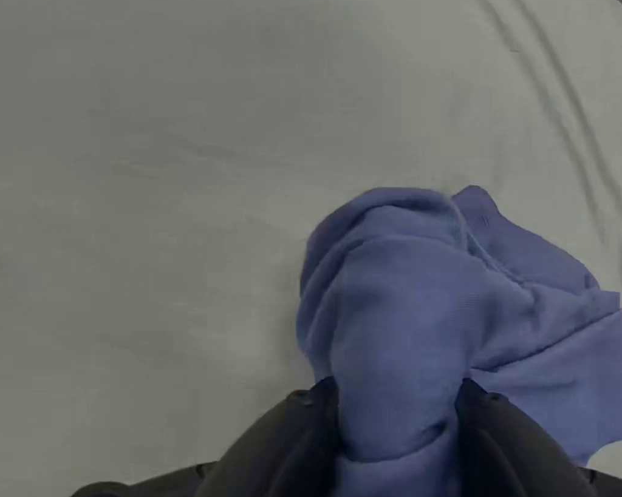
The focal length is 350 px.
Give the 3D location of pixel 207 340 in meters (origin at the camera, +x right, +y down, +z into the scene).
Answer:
(-0.049, 0.041, 0.153)

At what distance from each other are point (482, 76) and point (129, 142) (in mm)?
259

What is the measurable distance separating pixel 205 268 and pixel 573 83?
398 millimetres

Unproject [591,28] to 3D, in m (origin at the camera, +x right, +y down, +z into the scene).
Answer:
(0.434, -0.372, 0.354)

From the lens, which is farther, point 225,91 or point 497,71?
point 497,71

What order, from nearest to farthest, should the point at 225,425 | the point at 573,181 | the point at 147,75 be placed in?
the point at 225,425 < the point at 147,75 < the point at 573,181

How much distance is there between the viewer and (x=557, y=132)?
0.237 metres

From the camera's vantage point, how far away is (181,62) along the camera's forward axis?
0.191m

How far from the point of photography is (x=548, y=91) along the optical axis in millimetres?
252

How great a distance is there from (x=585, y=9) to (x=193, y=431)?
2.573ft

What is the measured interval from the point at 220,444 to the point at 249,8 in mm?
265

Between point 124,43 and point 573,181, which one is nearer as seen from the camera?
point 124,43

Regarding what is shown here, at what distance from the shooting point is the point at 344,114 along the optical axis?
0.197 m

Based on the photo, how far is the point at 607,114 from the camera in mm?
277

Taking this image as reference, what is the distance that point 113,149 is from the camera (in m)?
0.169

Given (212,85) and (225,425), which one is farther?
(212,85)

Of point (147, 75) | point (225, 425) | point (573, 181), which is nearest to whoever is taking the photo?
point (225, 425)

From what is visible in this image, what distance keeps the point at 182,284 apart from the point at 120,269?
1.29 inches

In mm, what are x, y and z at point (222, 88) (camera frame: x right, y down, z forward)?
(-56, -92, 190)

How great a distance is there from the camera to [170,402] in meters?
0.143

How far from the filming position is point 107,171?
165 mm

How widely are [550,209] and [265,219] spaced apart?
20.3 centimetres

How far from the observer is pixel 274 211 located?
0.573 feet
